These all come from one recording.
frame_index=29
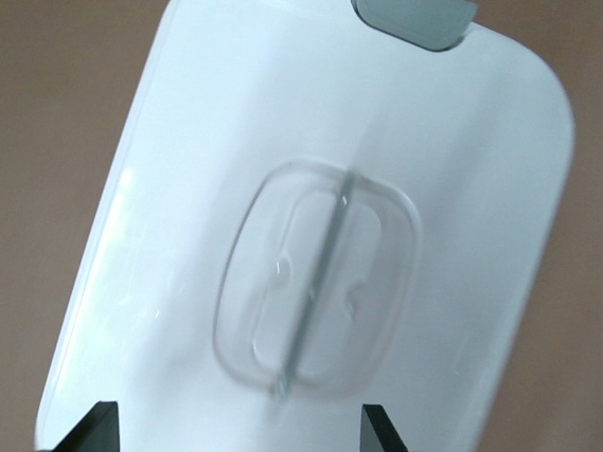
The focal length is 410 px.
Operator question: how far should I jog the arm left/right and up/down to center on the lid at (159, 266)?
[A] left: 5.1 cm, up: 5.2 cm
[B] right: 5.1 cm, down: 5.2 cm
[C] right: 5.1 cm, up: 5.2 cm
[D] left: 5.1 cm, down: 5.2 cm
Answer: A
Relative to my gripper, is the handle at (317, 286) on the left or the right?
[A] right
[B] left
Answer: A
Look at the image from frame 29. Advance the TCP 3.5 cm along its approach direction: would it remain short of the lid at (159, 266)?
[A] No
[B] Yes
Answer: B
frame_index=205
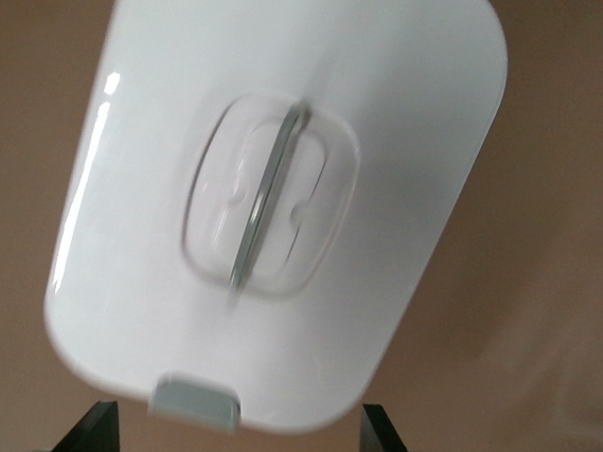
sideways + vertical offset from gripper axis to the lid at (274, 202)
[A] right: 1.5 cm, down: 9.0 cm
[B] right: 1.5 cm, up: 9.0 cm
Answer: B
